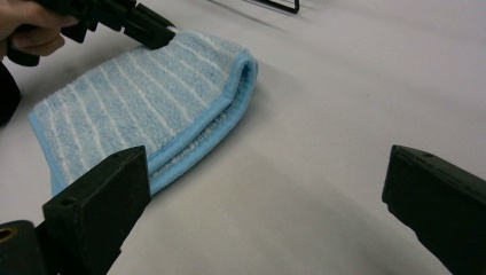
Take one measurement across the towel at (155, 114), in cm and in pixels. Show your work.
Actual span ≈ 15.3 cm
Edge pixels: (49, 168), (256, 64)
Span in the image = √((256 - 49)² + (168 - 64)²) = 232 px
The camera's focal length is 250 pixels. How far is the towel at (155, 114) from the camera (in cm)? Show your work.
Depth = focal length · actual span / span in the image = 250 · 15.3 / 232 = 16.5 cm
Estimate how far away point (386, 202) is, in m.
0.09
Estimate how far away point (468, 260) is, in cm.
6.4
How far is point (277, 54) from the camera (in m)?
0.21
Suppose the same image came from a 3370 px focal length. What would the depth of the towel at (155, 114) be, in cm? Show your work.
Depth = focal length · actual span / span in the image = 3370 · 15.3 / 232 = 222.2 cm
